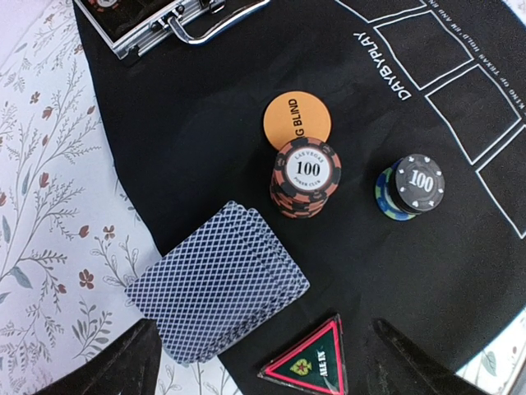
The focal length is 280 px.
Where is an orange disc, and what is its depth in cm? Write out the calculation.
Pixel: (297, 114)
Edges: (264, 124), (328, 112)
Apparent size = √((328 - 264)² + (124 - 112)²) = 65 px
Physical size ≈ 4.8 cm
Depth = focal length × physical size / apparent size = 280 × 4.8 / 65 = 20.7 cm
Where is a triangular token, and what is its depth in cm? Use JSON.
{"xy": [311, 368], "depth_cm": 16.4}
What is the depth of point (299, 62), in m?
0.21
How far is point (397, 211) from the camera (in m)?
0.18
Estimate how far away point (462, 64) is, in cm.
20.3
